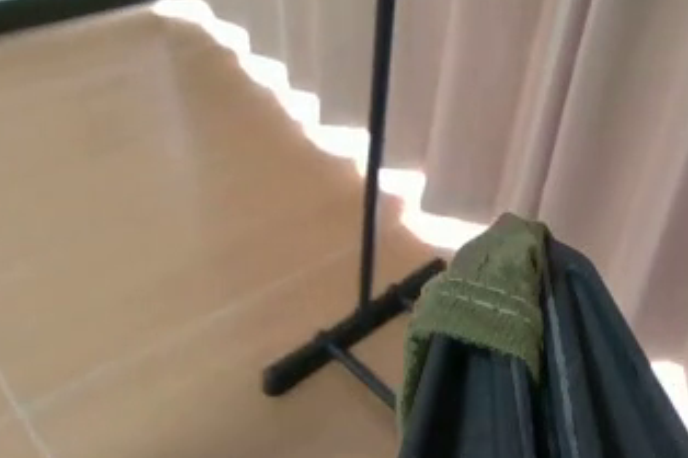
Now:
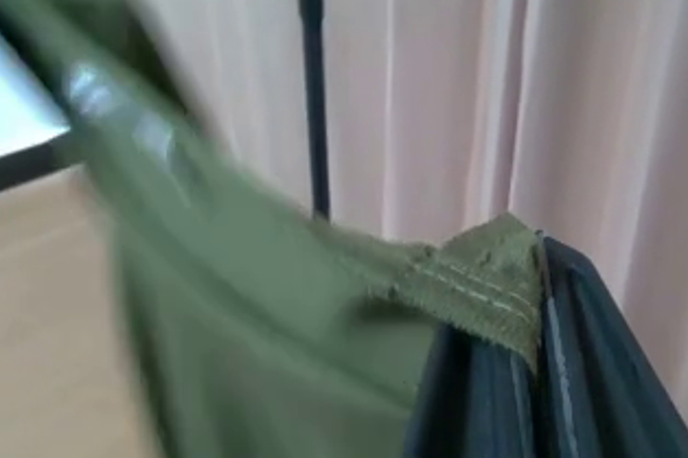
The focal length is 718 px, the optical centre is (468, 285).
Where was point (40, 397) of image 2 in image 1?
[75, 230]
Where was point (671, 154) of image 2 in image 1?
out of view
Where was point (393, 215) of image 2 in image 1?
[448, 77]
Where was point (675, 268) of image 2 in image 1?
out of view
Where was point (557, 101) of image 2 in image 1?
out of view
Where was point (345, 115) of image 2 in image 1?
out of view
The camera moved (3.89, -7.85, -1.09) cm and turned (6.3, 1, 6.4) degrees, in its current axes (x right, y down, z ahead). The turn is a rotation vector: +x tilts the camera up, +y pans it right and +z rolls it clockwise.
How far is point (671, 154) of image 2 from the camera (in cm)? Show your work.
Same point in image 1: out of view, so can't triangulate
Depth: about 78.8 cm
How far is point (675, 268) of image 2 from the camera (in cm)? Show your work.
Same point in image 1: out of view, so can't triangulate
Depth: about 87.5 cm
